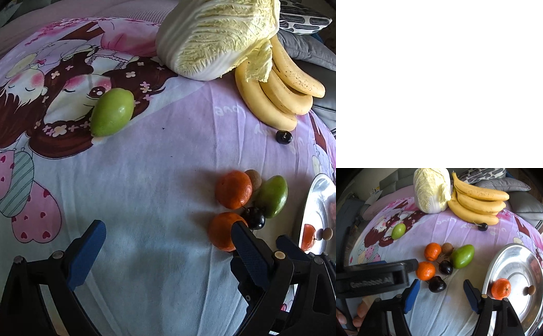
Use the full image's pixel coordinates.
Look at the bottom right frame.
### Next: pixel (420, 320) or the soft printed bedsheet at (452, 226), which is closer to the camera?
Pixel (420, 320)

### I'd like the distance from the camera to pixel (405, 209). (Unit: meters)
0.277 meters

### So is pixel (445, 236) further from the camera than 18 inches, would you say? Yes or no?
No

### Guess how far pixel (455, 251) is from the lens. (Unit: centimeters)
13.9 centimeters

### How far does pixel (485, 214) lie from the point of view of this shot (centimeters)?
17.1 centimeters

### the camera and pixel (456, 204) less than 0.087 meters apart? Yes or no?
No

